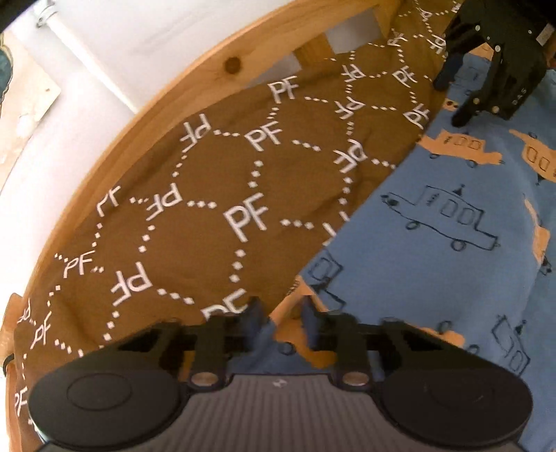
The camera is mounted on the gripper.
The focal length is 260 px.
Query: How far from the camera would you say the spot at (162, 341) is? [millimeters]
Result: ~76 mm.
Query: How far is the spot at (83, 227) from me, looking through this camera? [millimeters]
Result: ~220 mm.
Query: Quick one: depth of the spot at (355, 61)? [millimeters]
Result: ~273 mm.
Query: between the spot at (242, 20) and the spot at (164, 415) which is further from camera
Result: The spot at (242, 20).
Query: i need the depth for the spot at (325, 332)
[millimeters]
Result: ~86 mm.
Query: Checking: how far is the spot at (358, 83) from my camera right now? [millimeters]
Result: ~263 mm.
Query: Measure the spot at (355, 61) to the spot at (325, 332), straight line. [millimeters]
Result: ~340 mm.
